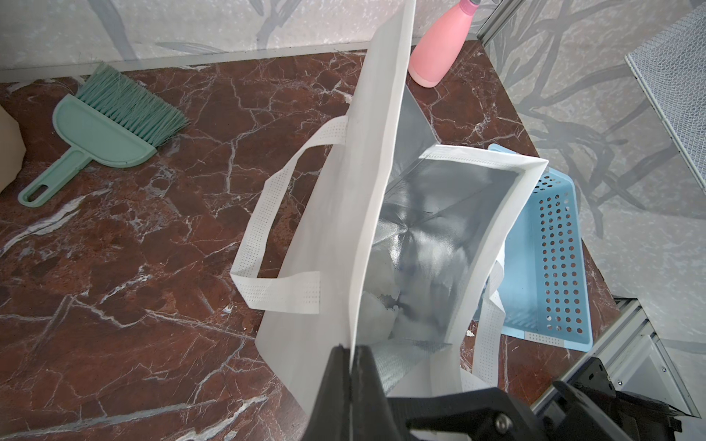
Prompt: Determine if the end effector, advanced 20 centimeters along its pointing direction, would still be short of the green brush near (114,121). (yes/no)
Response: yes

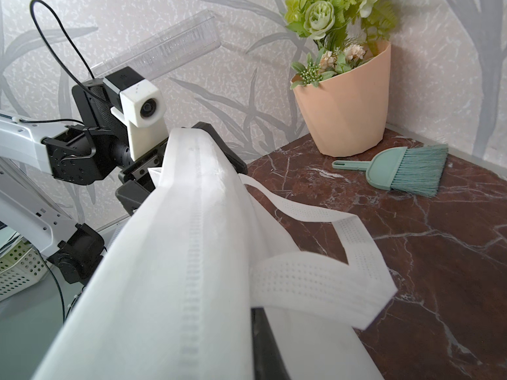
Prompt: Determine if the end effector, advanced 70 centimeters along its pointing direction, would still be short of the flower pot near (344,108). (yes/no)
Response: no

